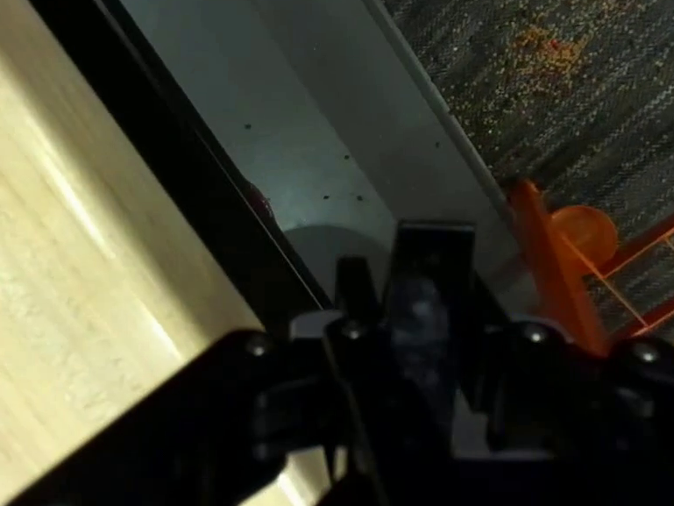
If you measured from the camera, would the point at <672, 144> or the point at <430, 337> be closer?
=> the point at <430, 337>
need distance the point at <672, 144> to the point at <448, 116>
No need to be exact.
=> 38 cm
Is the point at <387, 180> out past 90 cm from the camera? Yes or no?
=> yes
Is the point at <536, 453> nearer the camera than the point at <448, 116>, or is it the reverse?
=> the point at <536, 453>
